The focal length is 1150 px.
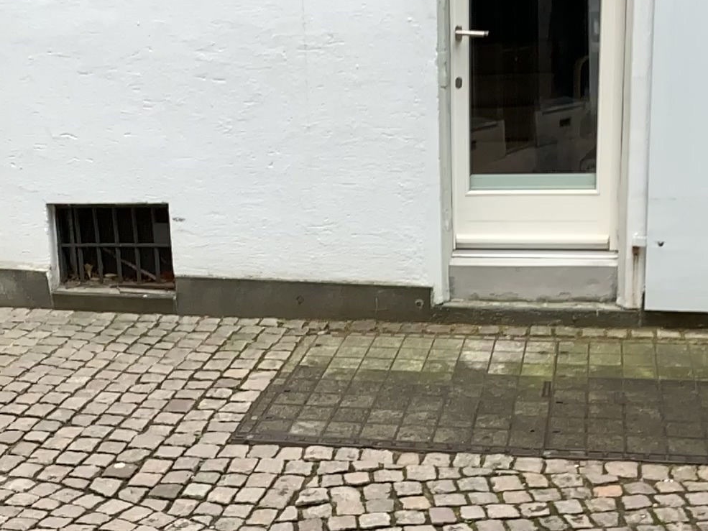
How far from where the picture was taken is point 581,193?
5002mm

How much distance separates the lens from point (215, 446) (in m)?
3.94

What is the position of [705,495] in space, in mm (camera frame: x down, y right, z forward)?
(687, 1050, 3411)

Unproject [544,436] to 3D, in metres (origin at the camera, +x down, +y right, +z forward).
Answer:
(0.58, 0.65, 3.90)

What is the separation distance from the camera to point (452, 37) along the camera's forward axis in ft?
16.2

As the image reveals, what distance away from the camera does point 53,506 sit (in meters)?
3.51

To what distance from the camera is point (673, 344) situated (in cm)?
465

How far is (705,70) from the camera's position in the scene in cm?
457

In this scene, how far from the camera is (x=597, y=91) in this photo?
4.93 metres

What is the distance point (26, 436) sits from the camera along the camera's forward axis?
4.09 metres

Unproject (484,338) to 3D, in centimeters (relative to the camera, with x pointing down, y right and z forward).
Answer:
(31, 55, 481)

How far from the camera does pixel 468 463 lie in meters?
3.73
